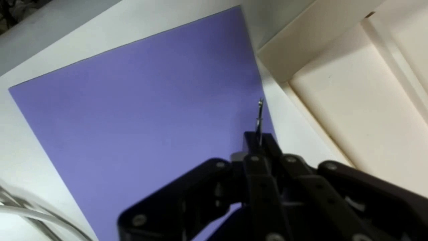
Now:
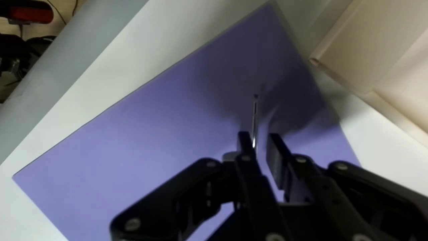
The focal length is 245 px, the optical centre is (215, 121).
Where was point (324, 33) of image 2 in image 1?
[270, 38]
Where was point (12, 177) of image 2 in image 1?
[9, 89]
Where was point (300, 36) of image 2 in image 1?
[254, 36]
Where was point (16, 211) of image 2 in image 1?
[4, 118]
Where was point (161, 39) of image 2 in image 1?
[157, 11]
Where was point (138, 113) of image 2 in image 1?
[127, 61]
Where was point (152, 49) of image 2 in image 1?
[149, 16]
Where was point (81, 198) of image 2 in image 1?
[64, 119]
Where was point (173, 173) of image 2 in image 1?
[143, 113]
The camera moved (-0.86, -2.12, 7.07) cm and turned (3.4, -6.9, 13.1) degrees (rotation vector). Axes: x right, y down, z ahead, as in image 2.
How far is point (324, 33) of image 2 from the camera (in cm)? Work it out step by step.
Match in image 1: (270, 38)
Lens distortion: small
Without the rotation = (270, 38) rotated by (-3.4, 6.9, -13.1) degrees = (281, 38)
Disparity in x = 281 - 324 = -43 px
Pixels from centre = 281 - 215 = 66 px
Depth = (focal length * move right - pixels from centre * move ahead) / disparity = (245 * (-0.86) - 66 * 7.07) / (-43) = (-210.7 - 466.62) / (-43) = -677.32 / (-43) = 15.8 cm
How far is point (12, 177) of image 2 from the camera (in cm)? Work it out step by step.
Match in image 1: (9, 89)
Lens distortion: small
Without the rotation = (9, 89) rotated by (-3.4, 6.9, -13.1) degrees = (55, 146)
Disparity in x = 55 - 12 = 43 px
Pixels from centre = 55 - 215 = -160 px
Depth = (focal length * move right - pixels from centre * move ahead) / disparity = (245 * (-0.86) - (-160) * 7.07) / 43 = (-210.7 - (-1131.2)) / 43 = 920.5 / 43 = 21.4 cm
